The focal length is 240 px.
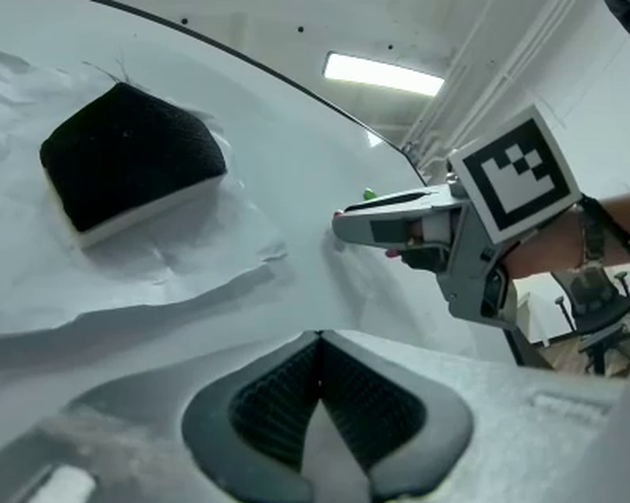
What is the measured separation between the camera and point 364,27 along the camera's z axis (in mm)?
1786

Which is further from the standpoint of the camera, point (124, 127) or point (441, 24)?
point (441, 24)

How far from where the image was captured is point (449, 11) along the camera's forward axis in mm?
1681

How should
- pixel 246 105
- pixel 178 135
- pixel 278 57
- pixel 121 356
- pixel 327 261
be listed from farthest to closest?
pixel 278 57 → pixel 246 105 → pixel 327 261 → pixel 178 135 → pixel 121 356

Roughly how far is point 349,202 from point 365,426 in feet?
0.902

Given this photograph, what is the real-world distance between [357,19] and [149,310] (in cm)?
286.4

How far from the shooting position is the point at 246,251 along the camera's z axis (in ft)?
0.544

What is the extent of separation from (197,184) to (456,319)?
413 mm

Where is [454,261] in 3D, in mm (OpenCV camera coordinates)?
(104, 10, 167)

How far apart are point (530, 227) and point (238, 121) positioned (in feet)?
0.951

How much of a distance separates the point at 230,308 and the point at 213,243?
4.6cm

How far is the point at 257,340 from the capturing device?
0.497 ft

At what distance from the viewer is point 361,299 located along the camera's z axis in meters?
0.238

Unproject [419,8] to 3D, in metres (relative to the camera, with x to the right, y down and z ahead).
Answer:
(1.168, -2.537, 1.643)

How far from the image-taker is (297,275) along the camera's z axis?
19.9 centimetres

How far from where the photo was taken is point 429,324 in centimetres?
30.0

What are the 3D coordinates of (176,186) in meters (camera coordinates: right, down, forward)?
(-0.085, -0.038, 0.130)

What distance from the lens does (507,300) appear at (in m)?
0.182

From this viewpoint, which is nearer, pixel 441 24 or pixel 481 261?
pixel 481 261

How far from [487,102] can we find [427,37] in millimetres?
1059

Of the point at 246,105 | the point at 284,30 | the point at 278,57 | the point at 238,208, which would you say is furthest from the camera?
the point at 278,57

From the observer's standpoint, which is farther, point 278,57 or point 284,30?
point 278,57

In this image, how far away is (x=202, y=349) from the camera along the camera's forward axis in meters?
0.127
